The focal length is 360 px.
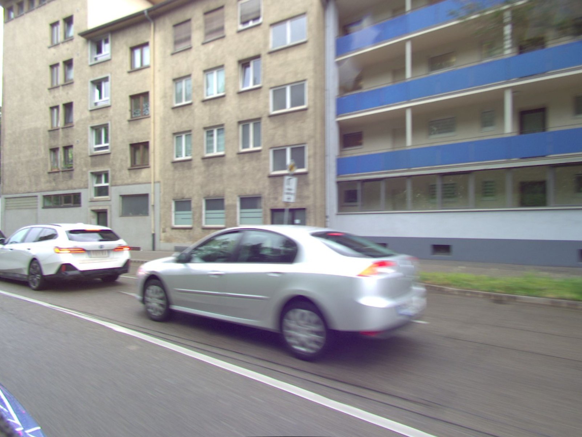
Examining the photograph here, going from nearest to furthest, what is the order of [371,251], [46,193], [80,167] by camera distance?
[371,251] → [80,167] → [46,193]

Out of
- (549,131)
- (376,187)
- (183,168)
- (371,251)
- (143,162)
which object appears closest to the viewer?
(371,251)

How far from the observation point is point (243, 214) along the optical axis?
17192 mm

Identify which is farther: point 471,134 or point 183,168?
point 183,168

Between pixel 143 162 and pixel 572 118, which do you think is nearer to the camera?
pixel 572 118

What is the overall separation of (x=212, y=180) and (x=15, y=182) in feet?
59.4

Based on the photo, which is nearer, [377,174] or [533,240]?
[533,240]

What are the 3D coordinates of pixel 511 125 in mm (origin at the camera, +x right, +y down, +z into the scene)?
(7528, -3085, 12397)

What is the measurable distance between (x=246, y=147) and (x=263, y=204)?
3319 mm

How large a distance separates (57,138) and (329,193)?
64.0ft

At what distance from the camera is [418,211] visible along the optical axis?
46.0 ft

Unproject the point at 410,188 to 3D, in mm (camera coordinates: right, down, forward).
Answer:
(5140, -1238, 15626)

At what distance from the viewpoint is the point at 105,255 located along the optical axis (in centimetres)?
854

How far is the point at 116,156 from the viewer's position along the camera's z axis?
21.6m

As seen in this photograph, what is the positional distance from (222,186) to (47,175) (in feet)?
49.1

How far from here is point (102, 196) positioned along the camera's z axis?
2364 centimetres

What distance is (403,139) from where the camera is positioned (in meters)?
15.9

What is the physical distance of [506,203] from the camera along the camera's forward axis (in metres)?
13.4

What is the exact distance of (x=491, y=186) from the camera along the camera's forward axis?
13918 millimetres

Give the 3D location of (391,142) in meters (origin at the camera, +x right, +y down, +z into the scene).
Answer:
(4.46, -3.27, 16.06)

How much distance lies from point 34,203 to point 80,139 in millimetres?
6401

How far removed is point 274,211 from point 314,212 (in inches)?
80.8

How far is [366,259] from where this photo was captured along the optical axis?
379cm
